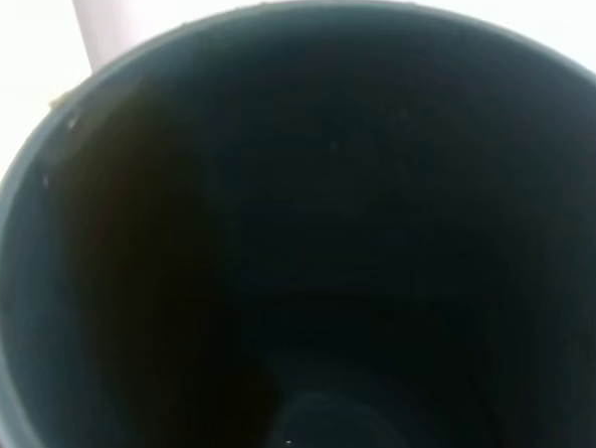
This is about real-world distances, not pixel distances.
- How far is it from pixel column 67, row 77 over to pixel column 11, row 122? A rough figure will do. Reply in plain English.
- That's roughly 4 cm.
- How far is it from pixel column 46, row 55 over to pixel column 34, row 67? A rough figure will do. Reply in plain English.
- That's roughly 1 cm.
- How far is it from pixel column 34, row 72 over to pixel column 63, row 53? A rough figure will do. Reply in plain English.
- That's roughly 2 cm.
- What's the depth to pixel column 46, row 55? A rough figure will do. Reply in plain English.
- Approximately 27 cm.
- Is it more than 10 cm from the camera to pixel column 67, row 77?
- yes
